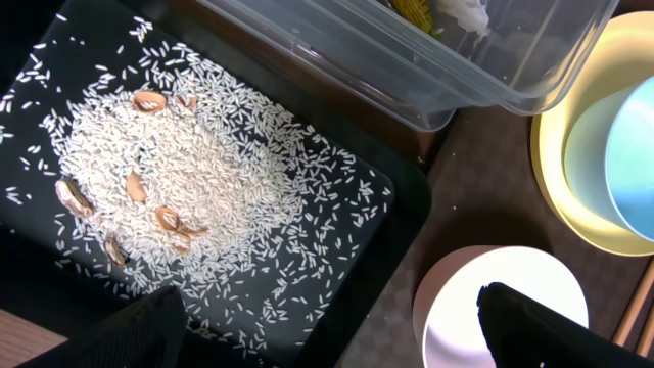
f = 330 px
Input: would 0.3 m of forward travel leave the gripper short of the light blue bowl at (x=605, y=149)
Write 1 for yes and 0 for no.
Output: 0
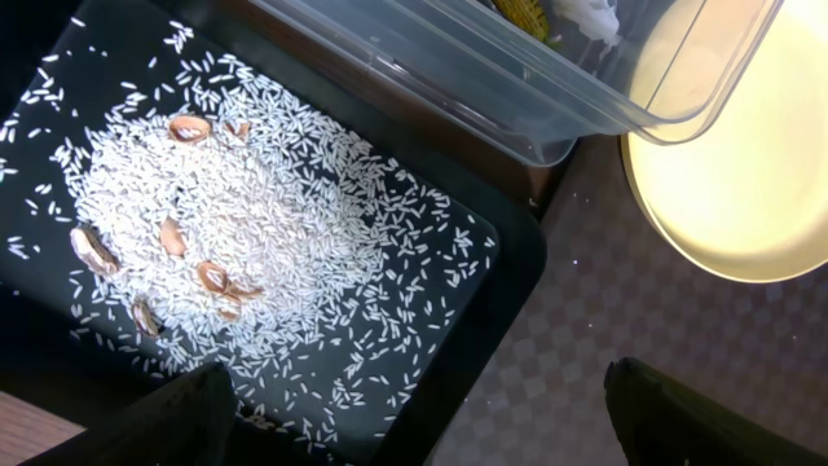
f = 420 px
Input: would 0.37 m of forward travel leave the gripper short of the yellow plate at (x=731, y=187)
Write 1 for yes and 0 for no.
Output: 0
